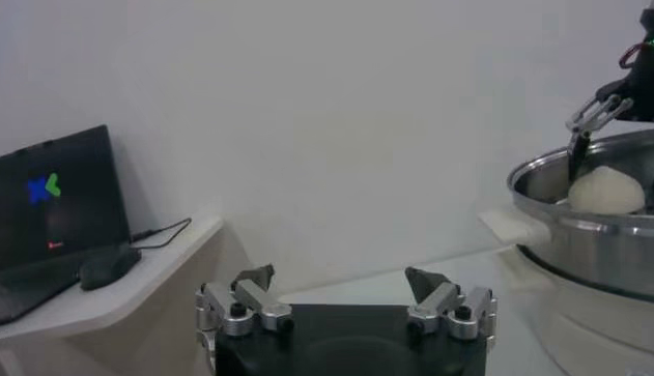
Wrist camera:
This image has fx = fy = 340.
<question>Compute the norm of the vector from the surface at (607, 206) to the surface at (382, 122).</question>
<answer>376 millimetres.</answer>
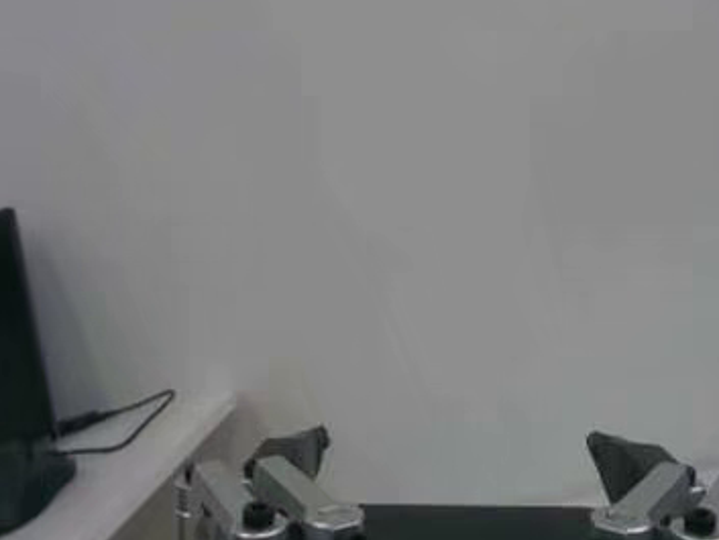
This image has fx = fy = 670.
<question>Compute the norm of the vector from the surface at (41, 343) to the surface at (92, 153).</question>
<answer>215 millimetres.</answer>
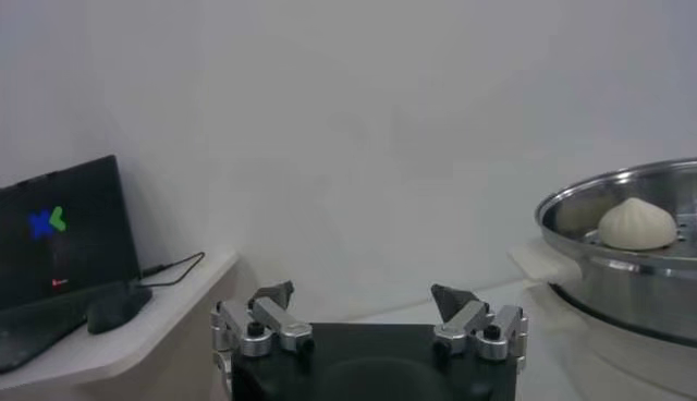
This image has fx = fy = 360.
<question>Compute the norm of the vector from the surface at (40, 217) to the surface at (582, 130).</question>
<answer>1074 millimetres.</answer>
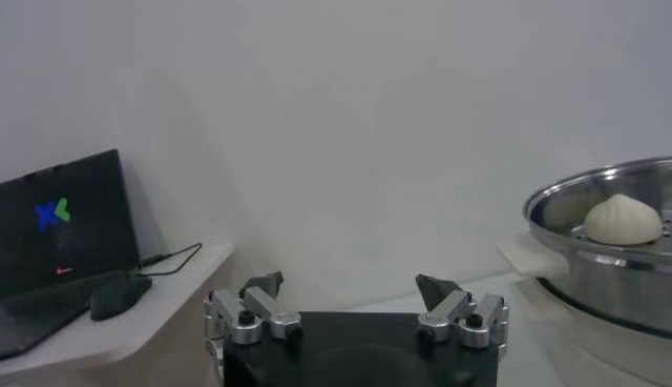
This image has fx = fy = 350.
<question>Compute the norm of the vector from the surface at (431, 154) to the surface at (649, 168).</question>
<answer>319 millimetres.</answer>
